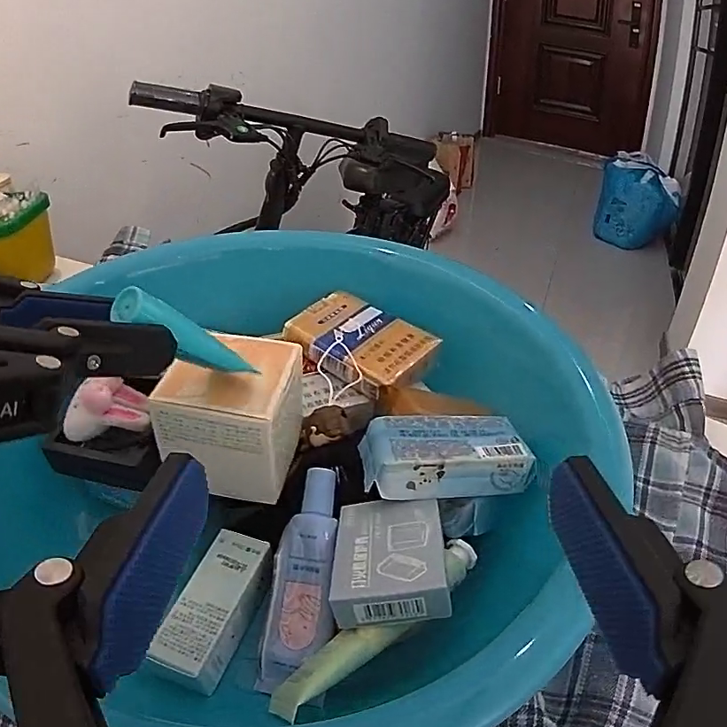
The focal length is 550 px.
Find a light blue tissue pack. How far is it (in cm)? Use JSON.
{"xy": [448, 452], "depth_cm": 24.2}
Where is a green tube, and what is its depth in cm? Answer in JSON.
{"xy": [342, 665], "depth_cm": 18.2}
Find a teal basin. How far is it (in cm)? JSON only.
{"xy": [554, 346], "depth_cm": 28.1}
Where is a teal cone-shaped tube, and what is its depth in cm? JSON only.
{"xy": [191, 333], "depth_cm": 21.4}
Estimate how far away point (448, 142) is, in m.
2.73
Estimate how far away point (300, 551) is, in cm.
22.8
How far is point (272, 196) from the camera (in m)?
0.79
